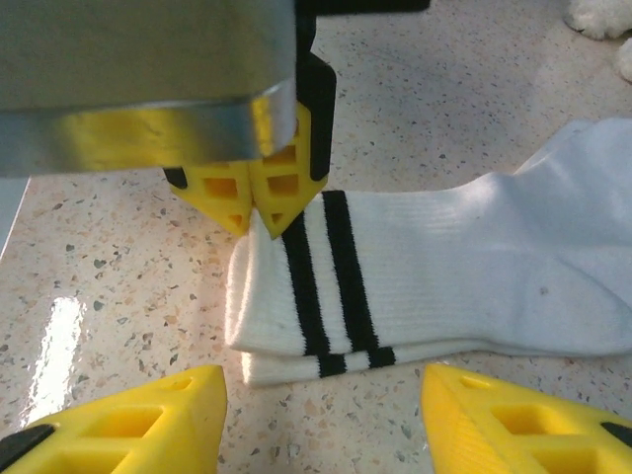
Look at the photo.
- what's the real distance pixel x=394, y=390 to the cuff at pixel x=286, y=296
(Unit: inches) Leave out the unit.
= 2.0
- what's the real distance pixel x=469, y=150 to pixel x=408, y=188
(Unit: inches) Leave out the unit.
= 2.2
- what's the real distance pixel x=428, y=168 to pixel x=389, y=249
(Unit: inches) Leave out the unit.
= 2.6
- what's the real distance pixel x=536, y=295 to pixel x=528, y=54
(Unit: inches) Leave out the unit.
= 9.1
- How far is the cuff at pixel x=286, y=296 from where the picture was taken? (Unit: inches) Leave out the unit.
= 5.5
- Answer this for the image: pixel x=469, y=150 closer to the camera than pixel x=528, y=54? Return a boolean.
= true
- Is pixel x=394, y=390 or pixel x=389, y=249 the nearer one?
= pixel x=394, y=390
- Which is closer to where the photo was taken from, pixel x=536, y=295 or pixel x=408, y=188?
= pixel x=536, y=295
